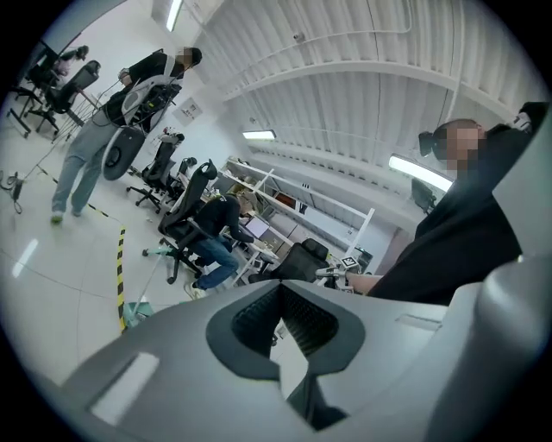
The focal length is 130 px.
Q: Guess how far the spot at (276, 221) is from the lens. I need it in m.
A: About 4.21 m
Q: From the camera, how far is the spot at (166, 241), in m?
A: About 1.30 m
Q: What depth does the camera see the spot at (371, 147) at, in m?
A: About 1.70 m
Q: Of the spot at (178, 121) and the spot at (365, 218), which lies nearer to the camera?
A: The spot at (365, 218)
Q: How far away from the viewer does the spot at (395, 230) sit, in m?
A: About 4.31 m
